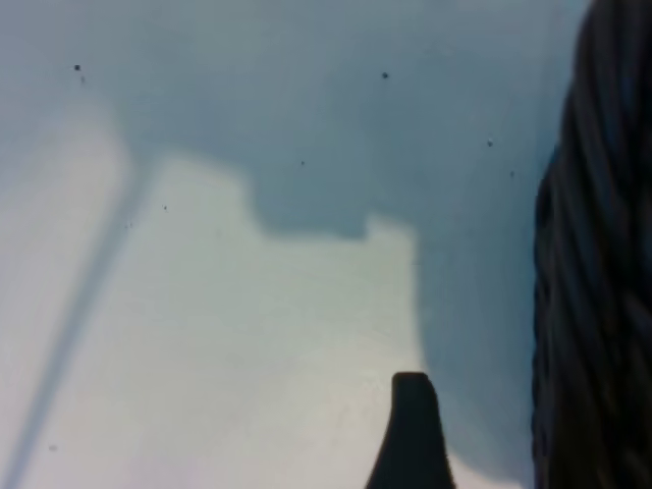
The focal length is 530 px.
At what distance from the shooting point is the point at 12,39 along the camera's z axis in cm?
15.3
